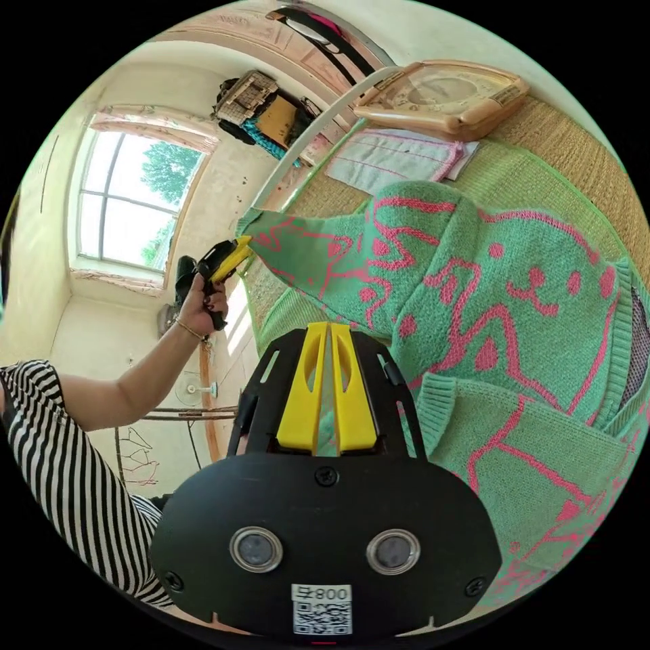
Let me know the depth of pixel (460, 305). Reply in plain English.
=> Roughly 0.192 m from the viewpoint.
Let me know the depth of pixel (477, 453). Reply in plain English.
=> Roughly 0.159 m from the viewpoint.
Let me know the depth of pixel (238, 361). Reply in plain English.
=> Roughly 2.328 m from the viewpoint.
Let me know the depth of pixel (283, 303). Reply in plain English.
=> Roughly 0.519 m from the viewpoint.
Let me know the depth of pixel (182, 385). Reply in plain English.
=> Roughly 3.055 m from the viewpoint.
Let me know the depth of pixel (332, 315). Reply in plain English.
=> Roughly 0.357 m from the viewpoint.
